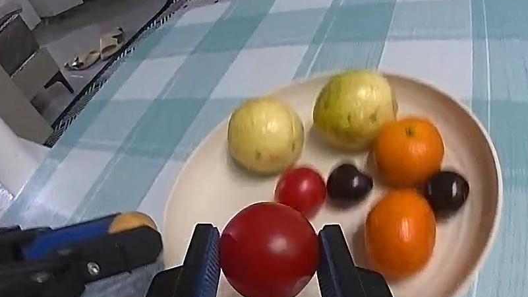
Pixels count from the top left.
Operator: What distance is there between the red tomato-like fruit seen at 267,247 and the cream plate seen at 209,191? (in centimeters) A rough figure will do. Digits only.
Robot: 16
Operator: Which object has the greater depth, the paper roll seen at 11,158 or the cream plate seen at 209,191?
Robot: paper roll
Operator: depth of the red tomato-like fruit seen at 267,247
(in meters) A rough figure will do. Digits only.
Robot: 0.11
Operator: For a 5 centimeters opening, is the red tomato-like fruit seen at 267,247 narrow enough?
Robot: Yes.
